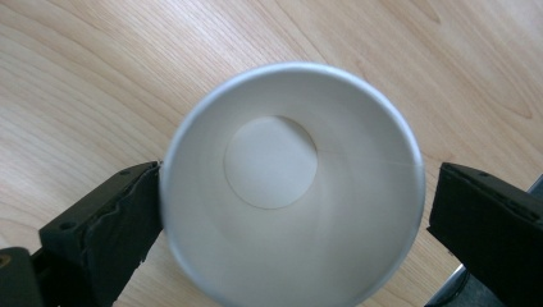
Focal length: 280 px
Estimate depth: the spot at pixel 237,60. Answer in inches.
Roughly 6.9 inches.
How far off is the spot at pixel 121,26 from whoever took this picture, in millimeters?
Roughly 166 millimeters.
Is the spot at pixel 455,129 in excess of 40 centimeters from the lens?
No.
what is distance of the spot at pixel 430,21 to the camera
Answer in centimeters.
Roughly 18.5 centimeters.
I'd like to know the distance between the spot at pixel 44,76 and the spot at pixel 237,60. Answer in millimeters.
Roughly 115 millimeters.
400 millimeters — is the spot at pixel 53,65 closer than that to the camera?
Yes.
